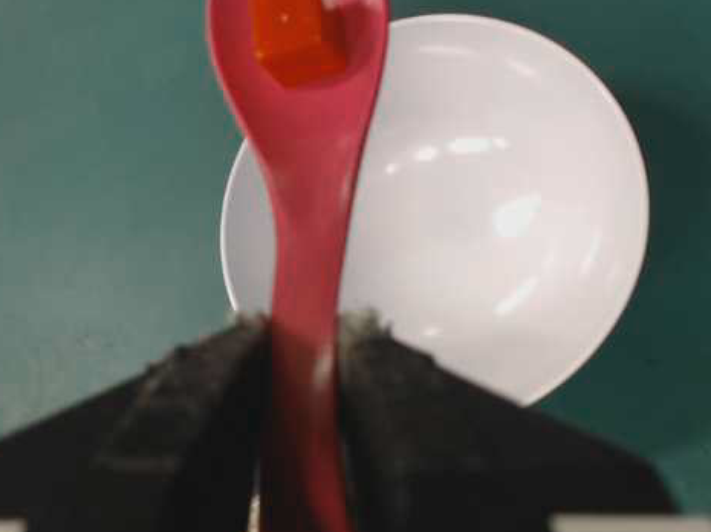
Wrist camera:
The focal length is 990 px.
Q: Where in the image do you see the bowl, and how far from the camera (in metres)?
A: (505, 210), 0.399 m
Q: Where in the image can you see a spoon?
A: (301, 150)
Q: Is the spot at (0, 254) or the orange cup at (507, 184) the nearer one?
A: No orange cup in this image
